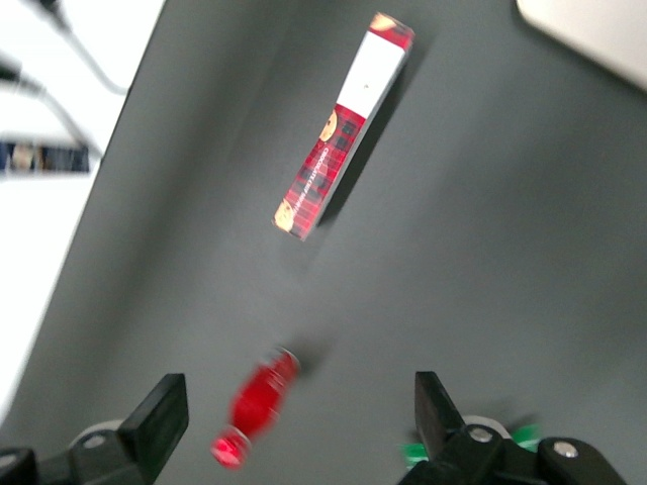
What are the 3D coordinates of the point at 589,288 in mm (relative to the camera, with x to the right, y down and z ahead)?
(326, 50, 482)

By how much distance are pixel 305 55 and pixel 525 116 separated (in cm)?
27.6

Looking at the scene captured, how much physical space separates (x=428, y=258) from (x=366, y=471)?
1.072 feet

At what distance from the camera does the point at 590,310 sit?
19.15 inches

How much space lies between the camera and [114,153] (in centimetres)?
55.4

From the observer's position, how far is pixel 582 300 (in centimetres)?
48.6

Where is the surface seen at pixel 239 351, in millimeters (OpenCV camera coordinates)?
(-126, 149, 565)

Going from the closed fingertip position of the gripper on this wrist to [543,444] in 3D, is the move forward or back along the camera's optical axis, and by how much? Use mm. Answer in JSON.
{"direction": "back", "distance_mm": 66}

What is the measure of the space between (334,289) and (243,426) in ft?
0.666

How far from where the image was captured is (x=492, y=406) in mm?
526

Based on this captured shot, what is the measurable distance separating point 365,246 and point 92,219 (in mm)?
402

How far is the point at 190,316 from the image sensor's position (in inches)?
22.41

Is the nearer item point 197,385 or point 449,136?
point 449,136

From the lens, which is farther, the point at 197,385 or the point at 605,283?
the point at 197,385

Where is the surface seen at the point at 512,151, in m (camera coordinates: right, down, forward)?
(0.222, -0.116, 0.467)

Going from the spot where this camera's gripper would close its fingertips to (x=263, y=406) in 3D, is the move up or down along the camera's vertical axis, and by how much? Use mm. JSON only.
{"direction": "down", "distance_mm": 123}

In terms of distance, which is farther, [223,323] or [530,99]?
[223,323]

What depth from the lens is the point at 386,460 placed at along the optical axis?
55.8 centimetres

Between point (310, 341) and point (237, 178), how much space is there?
9.64 inches

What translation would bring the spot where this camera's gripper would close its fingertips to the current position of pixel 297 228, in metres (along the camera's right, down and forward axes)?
(-0.019, -0.073, 0.266)

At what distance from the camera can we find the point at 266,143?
1.689ft

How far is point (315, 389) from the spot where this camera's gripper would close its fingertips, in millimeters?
422

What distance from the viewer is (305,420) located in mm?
569

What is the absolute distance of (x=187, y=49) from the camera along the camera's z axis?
0.512 m

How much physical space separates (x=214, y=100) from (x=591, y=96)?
1.497 feet
